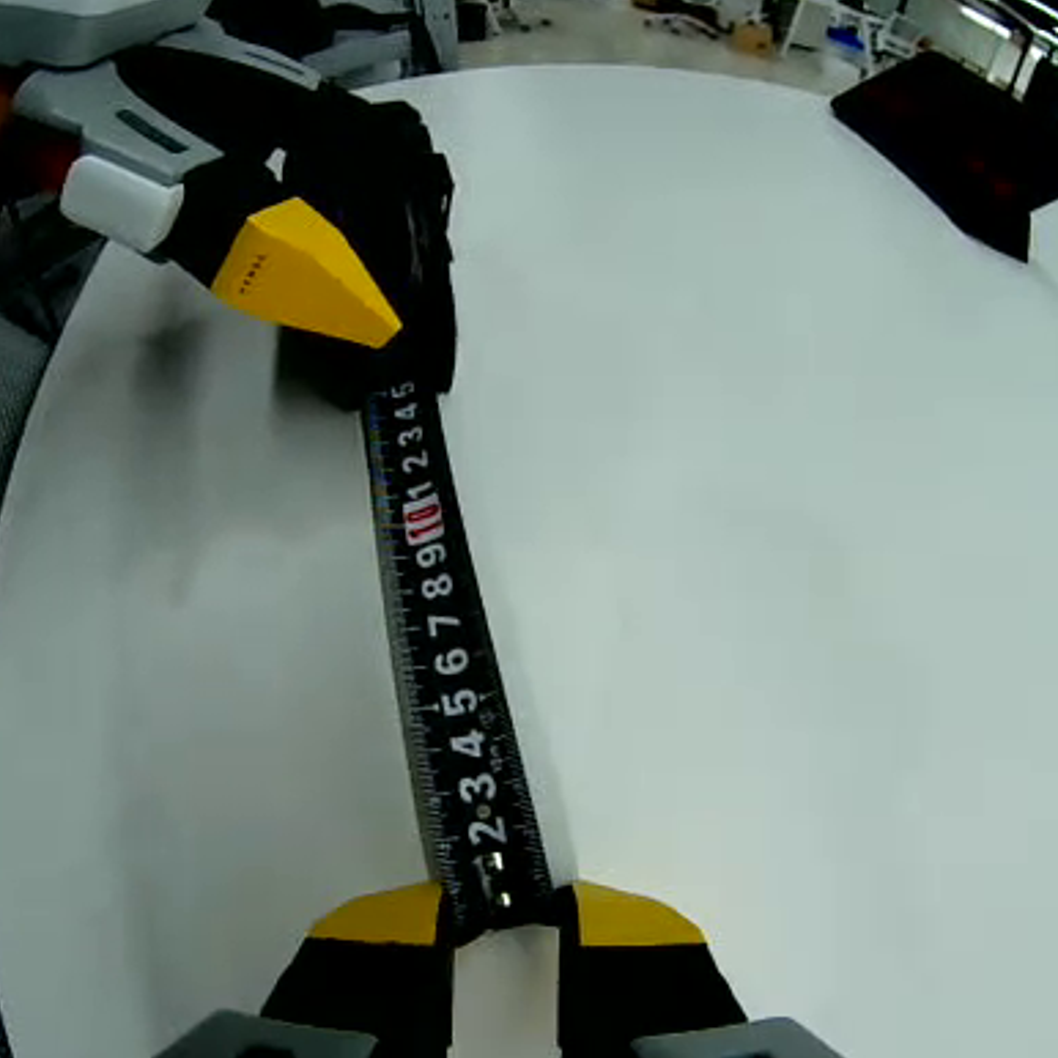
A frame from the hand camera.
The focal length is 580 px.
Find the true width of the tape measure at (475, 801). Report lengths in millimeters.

Just about 22 millimeters.

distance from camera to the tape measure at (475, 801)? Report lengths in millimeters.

The tape measure at (475, 801) sits about 111 millimeters away.

